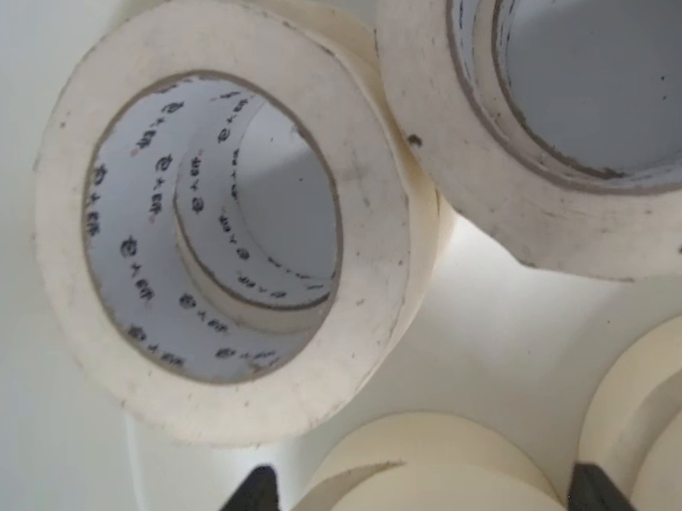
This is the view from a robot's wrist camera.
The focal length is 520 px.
Question: How far does point (367, 333) lie from the point of view of this shot?
A: 7cm
B: 2cm
C: 14cm
D: 4cm
Answer: C: 14cm

Question: How far does point (381, 119) lie from the point of view of this shot?
A: 6cm
B: 13cm
C: 26cm
Answer: B: 13cm

Question: How far does point (113, 484) lie from the point of view of this shot?
A: 35cm
B: 21cm
Answer: B: 21cm

Question: How far does point (174, 335) lie from the point of view of this shot?
A: 17cm
B: 25cm
C: 12cm
Answer: A: 17cm

Question: How far does point (552, 80) lie from the point of view of this shot?
A: 12cm
B: 17cm
Answer: B: 17cm

